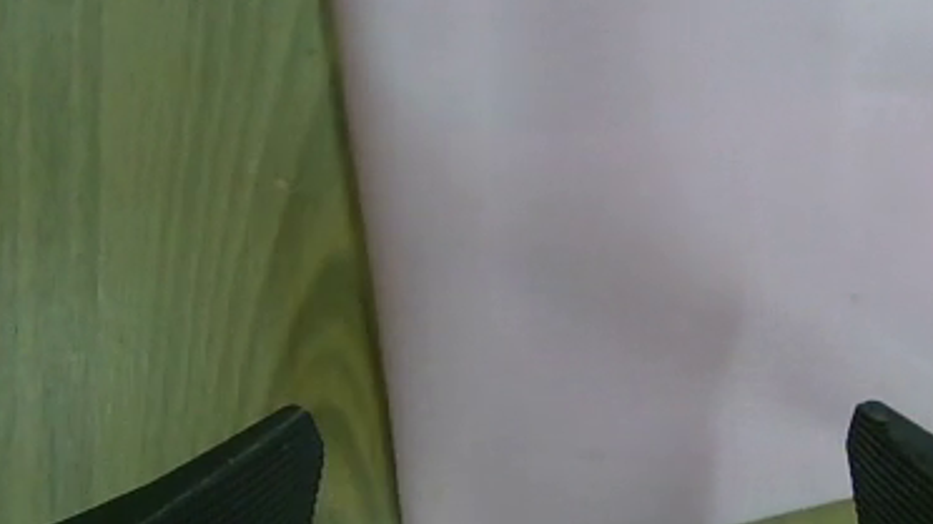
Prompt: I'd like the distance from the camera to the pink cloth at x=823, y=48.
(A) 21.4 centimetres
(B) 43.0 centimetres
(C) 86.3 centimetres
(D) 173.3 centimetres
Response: (A)

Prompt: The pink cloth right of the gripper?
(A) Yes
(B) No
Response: (A)

